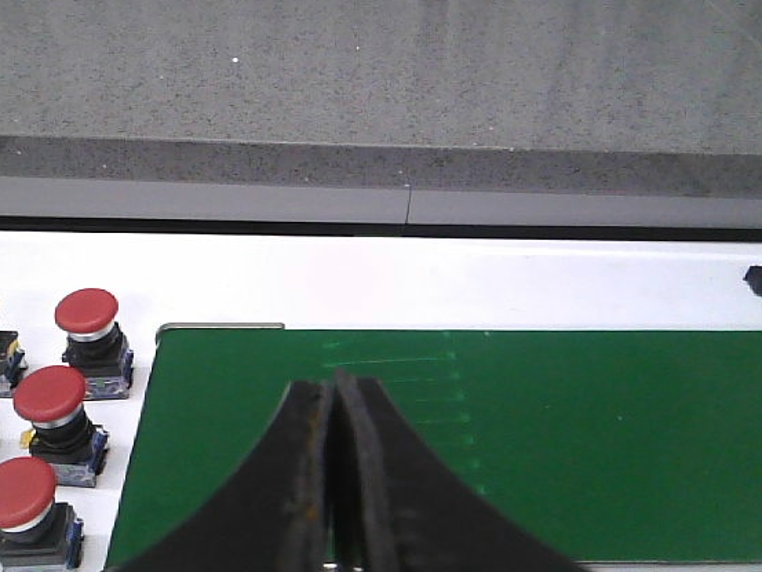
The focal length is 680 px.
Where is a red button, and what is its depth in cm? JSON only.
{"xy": [17, 491], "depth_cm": 33.5}
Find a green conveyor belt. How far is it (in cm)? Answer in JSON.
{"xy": [620, 443], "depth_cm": 36.8}
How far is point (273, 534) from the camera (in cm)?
6.7
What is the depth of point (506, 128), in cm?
57.3
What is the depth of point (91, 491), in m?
0.42
